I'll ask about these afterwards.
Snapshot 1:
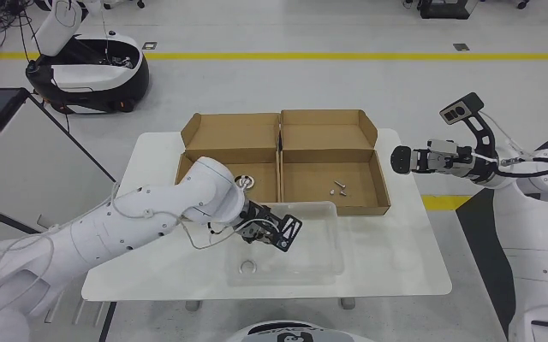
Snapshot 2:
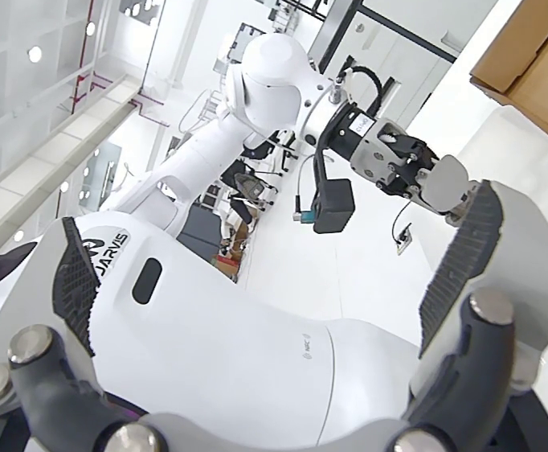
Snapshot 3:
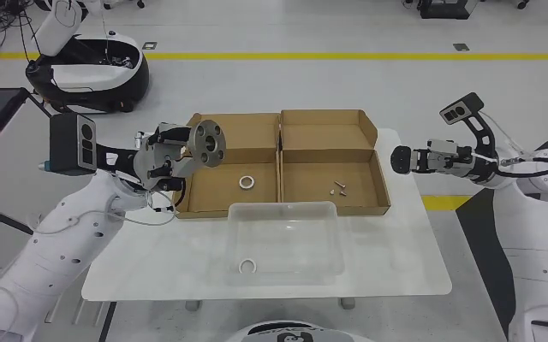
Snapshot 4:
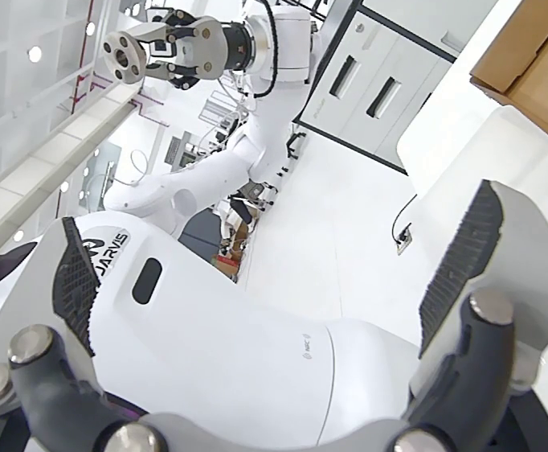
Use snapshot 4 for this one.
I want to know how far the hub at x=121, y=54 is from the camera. about 406 millimetres
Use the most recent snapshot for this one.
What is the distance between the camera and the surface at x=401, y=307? about 2038 millimetres
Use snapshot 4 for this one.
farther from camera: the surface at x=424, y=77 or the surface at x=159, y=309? the surface at x=424, y=77
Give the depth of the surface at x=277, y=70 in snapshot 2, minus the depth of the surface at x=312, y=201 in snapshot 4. -3740 millimetres
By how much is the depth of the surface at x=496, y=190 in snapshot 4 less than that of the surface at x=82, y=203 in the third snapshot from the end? 6559 millimetres
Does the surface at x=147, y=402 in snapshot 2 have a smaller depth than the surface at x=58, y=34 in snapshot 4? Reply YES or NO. YES
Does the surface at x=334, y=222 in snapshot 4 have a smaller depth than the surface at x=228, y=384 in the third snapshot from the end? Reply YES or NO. NO
